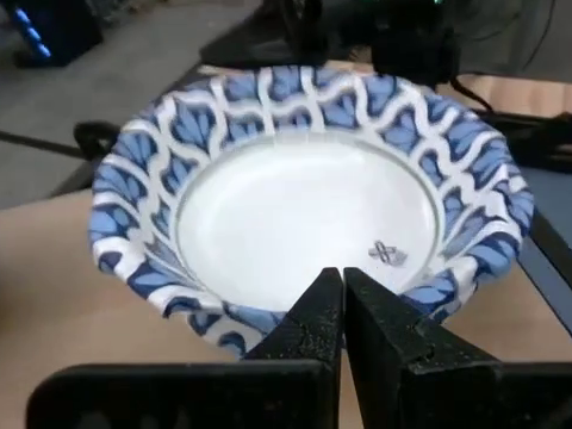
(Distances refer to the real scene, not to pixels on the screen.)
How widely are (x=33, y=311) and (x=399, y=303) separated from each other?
0.23 m

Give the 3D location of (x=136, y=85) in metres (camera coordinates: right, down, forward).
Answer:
(-0.897, -0.778, 2.365)

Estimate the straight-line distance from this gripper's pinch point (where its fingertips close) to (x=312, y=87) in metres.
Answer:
0.13

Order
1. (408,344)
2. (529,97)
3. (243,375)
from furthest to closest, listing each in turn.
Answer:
1. (529,97)
2. (408,344)
3. (243,375)

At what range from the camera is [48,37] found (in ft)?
8.63

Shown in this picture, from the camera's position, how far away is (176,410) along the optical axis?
3.6 cm

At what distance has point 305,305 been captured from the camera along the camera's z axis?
0.262 ft

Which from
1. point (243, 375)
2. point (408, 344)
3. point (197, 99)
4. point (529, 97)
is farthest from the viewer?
point (529, 97)

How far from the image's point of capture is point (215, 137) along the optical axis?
0.20 m

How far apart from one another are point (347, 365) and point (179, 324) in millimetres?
92

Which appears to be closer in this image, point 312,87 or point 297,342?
point 297,342

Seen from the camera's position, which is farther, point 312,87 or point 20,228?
point 20,228

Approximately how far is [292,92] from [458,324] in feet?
0.47

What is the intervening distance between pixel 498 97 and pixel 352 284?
422mm

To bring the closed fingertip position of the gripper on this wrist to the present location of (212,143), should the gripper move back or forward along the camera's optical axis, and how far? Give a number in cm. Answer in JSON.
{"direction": "forward", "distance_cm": 9.0}

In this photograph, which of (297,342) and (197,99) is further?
(197,99)

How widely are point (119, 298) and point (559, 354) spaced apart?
0.23 metres

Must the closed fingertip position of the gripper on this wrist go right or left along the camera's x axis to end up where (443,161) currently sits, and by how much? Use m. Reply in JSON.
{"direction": "right", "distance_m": 0.059}

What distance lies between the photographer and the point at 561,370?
0.03 metres

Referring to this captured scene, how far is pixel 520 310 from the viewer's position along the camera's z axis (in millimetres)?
176

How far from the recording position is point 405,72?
13.15 inches

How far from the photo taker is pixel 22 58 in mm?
2816

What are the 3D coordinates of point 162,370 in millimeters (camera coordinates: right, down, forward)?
(-11, 14, 35)

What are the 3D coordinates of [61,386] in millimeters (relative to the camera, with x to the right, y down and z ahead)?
(-21, 16, 36)

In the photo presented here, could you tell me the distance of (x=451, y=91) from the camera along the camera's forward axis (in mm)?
383

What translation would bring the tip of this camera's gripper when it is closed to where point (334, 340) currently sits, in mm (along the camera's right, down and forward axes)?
(-7, 1, -44)

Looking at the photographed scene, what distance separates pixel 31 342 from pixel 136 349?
66mm
